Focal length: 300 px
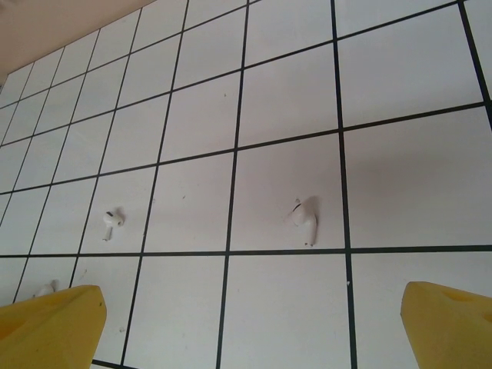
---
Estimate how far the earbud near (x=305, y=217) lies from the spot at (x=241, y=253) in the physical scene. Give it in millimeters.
61 millimetres
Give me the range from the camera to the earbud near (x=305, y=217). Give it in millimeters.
239 millimetres
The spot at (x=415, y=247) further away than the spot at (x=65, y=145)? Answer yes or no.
No
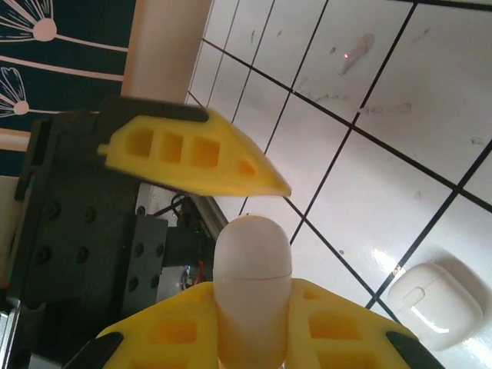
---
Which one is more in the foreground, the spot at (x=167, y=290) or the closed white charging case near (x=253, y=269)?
The closed white charging case near (x=253, y=269)
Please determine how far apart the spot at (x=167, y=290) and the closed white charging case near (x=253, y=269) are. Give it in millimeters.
592 millimetres
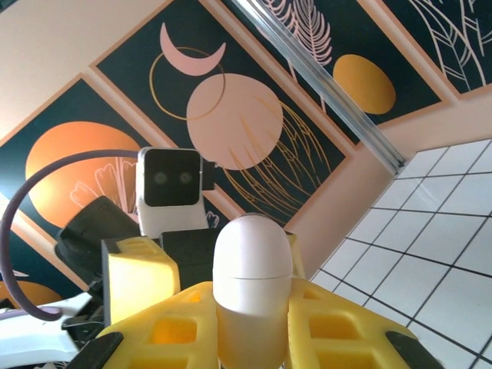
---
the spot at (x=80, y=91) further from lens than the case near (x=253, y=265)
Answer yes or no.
Yes
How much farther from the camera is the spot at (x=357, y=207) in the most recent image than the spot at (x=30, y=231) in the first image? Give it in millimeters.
436 millimetres
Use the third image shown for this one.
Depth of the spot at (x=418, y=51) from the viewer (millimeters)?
574 millimetres
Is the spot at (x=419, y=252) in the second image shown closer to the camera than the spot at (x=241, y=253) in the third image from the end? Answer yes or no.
Yes
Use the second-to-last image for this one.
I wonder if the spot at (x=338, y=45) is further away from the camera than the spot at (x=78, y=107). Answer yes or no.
No
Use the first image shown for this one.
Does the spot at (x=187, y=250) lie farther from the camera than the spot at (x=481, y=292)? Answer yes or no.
Yes
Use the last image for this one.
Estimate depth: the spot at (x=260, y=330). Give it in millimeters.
74 millimetres
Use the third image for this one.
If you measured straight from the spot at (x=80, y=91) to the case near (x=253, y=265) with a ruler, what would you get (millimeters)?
782 millimetres
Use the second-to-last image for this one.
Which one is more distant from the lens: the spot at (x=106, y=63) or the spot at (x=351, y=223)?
The spot at (x=106, y=63)
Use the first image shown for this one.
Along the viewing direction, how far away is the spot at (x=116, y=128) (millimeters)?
402 millimetres
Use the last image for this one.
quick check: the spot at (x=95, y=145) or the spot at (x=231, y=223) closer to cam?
The spot at (x=231, y=223)
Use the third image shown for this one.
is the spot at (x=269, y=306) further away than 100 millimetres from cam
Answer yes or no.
No
